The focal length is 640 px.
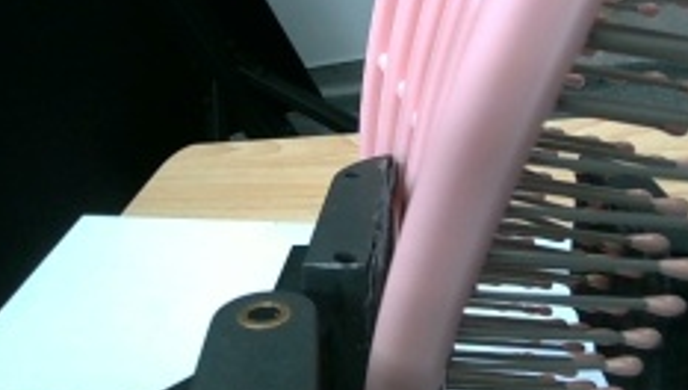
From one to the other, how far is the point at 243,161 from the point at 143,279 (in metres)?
0.126

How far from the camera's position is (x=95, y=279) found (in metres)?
0.440

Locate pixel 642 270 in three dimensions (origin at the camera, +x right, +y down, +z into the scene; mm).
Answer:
(36, 9, 73)

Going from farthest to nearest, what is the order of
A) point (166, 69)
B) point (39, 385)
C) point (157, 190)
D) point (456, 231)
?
point (166, 69) → point (157, 190) → point (39, 385) → point (456, 231)

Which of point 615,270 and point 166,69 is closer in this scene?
point 615,270

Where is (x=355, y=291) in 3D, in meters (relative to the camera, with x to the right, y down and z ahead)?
(0.002, 0.011, 0.078)

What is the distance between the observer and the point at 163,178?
0.537m

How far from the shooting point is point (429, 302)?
6.5 centimetres

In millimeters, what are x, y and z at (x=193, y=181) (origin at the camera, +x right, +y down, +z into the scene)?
(-113, -11, 511)

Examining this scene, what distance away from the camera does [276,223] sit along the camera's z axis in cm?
38.6

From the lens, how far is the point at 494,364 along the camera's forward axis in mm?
80

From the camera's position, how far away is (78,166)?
55.67 inches

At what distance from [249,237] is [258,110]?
1191mm

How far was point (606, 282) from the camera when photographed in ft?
0.256

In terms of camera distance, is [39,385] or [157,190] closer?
[39,385]

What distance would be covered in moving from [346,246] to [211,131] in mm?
1501

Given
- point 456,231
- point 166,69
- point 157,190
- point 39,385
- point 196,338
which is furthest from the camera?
point 166,69

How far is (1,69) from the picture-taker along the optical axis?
1285mm

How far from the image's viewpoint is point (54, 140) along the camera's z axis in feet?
4.504

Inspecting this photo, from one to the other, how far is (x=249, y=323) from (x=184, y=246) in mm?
352

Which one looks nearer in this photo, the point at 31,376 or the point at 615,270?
the point at 615,270

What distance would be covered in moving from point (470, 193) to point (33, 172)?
4.655 feet
